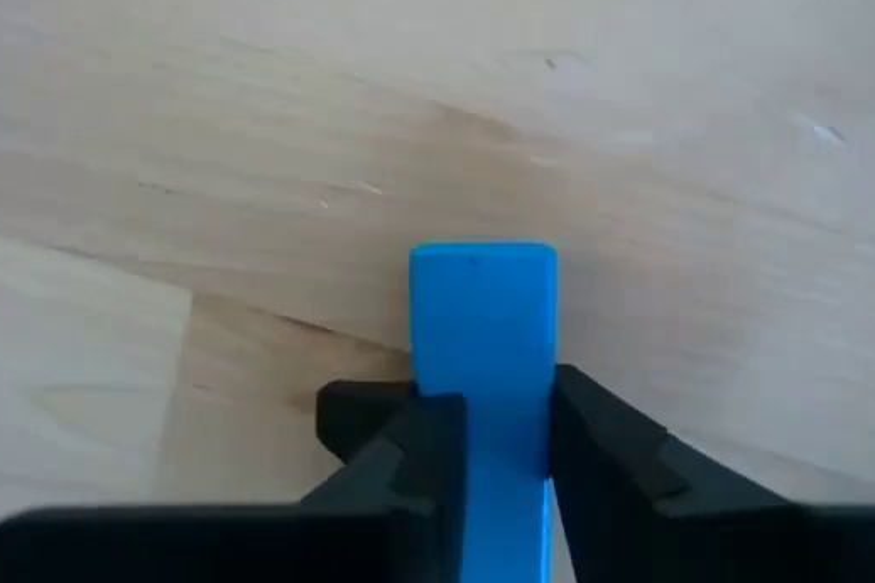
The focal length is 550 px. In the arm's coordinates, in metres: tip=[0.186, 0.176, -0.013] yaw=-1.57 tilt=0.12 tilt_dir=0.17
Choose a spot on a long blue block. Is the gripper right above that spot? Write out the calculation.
Long blue block: at (483, 284)
Spot straight below the gripper: (514, 391)
Error right in the picture ≈ -0.007 m
Error up in the picture ≈ 0.025 m
Picture right, in the arm's axes = (cos(yaw), sin(yaw)) = (cos(-1.57), sin(-1.57)) = (0.001, -1.000)
Picture up, in the arm's axes = (-sin(yaw), cos(yaw)) = (1.000, 0.001)
Move = error right * picture right + error up * picture up = -0.007 * (0.001, -1.000) + 0.025 * (1.000, 0.001) = (0.025, 0.007) m
Target = tip + move = (0.186, 0.176) + (0.025, 0.007) = (0.211, 0.183) m
Length of the move = sqrt(0.025^2 + 0.007^2) = 0.026 m
Lined up (within 0.02 m)? 0.026 >= 0.02, so no
